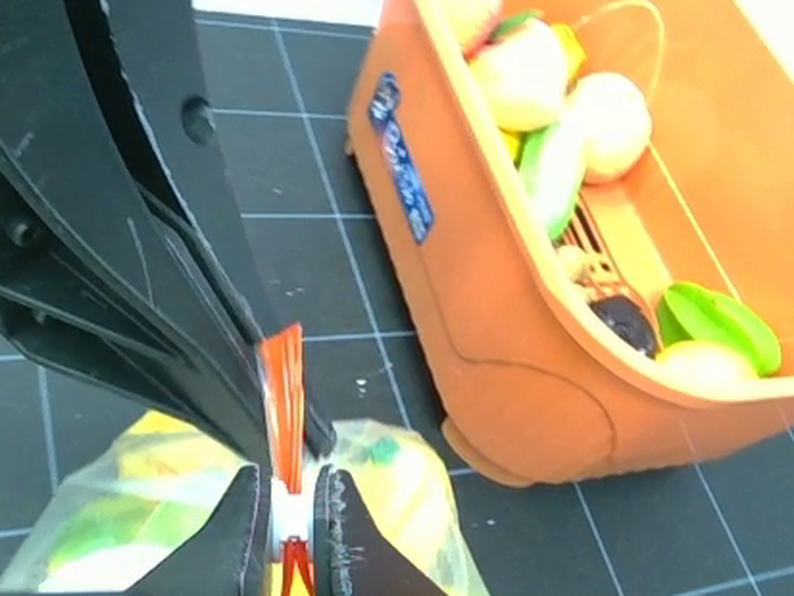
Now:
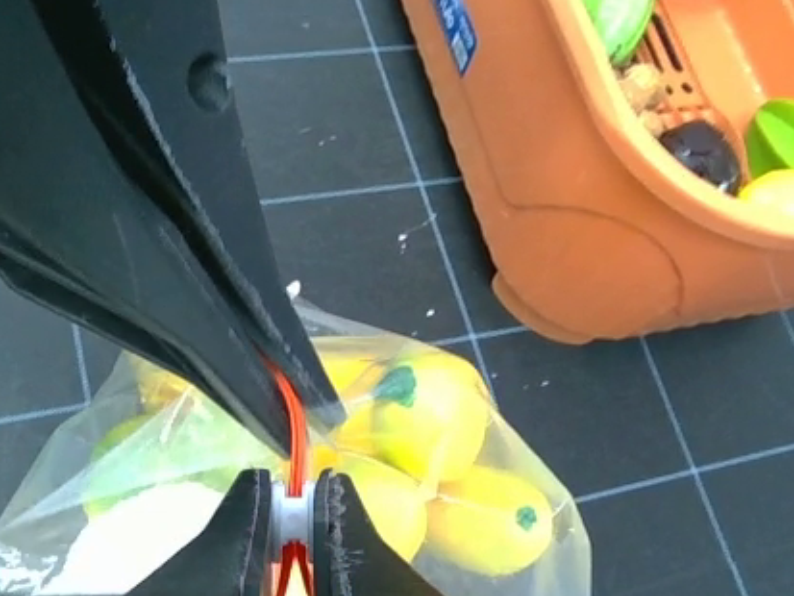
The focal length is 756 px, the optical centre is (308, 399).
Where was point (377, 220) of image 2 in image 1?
[339, 364]
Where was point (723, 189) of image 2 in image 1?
[643, 353]
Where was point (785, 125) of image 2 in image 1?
[689, 303]
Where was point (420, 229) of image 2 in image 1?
[376, 375]
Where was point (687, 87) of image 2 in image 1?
[606, 267]
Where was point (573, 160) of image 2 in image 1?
[521, 323]
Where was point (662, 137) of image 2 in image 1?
[590, 305]
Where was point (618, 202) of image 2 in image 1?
[560, 361]
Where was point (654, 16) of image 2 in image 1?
[577, 206]
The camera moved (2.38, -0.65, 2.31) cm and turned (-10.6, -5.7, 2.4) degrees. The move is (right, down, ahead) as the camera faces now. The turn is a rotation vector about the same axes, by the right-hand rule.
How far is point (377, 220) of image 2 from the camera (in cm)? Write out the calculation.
In image 1: (339, 364)
Lens distortion: small
Without the rotation = (339, 364) rotated by (10.6, 5.7, -2.4) degrees = (412, 217)
Parallax in x = 412 − 377 = 35 px
Pixels from centre = 412 − 308 = 104 px
Depth = (focal length × move right − pixels from centre × move ahead) / parallax = (756 × 2.38 − 104 × 2.31) / 35 = (1799.28 − 240.24) / 35 = 1559.04 / 35 = 44.5 cm
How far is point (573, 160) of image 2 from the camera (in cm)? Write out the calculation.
In image 1: (521, 323)
Lens distortion: small
Without the rotation = (521, 323) rotated by (10.6, 5.7, -2.4) degrees = (608, 161)
Parallax in x = 608 − 573 = 35 px
Pixels from centre = 608 − 308 = 300 px
Depth = (focal length × move right − pixels from centre × move ahead) / parallax = (756 × 2.38 − 300 × 2.31) / 35 = (1799.28 − 693) / 35 = 1106.28 / 35 = 31.6 cm
